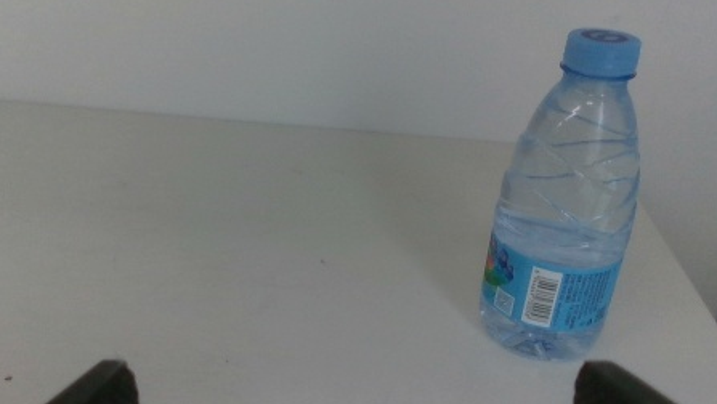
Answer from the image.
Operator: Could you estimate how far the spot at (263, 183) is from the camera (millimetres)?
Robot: Close to 546 mm.
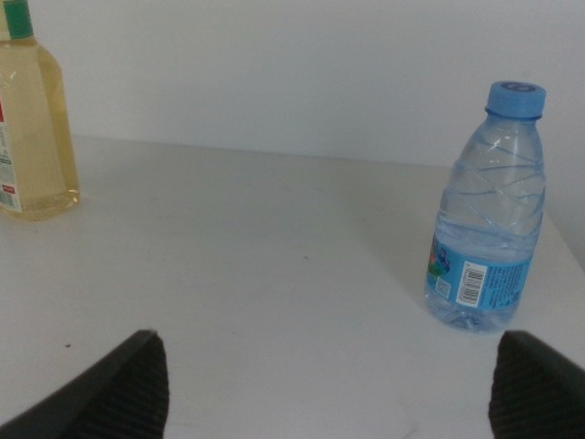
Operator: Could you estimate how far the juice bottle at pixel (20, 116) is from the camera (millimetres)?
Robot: Close to 436 mm.
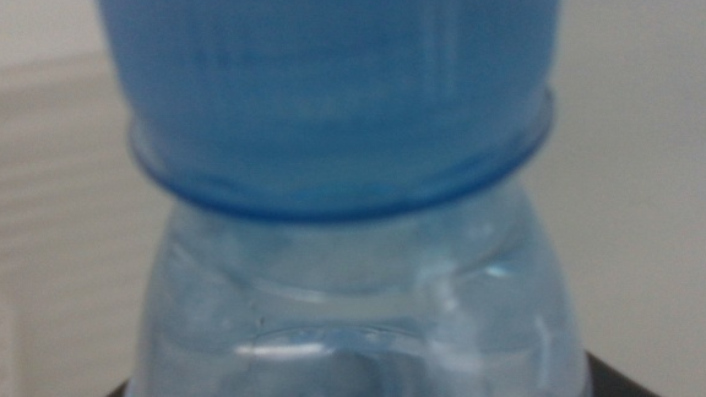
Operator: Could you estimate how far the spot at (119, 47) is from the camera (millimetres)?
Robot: Close to 424 mm.
